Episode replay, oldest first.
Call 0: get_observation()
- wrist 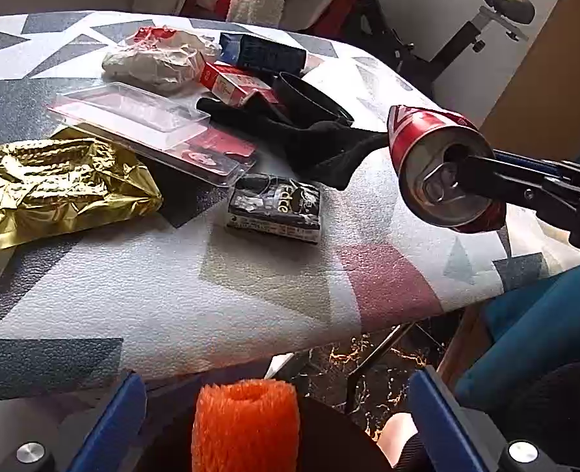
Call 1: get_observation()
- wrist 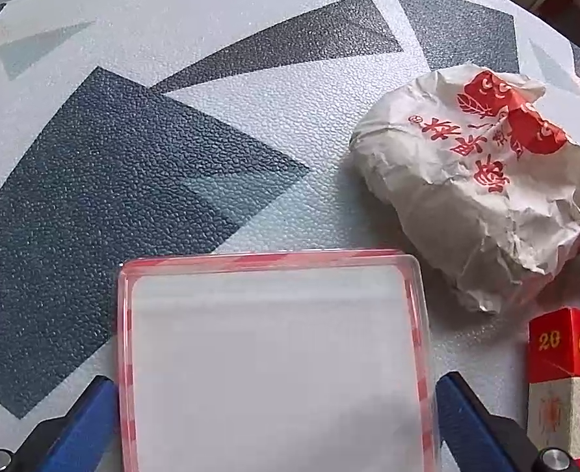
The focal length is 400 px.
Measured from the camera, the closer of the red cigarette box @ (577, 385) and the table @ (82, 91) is the red cigarette box.
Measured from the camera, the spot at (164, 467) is 102 mm away.
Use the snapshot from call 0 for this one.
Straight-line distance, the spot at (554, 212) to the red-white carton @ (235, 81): 314 mm.
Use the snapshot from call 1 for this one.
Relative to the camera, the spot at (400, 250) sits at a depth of 141 mm.
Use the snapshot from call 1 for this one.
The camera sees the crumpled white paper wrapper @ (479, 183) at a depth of 127 mm.
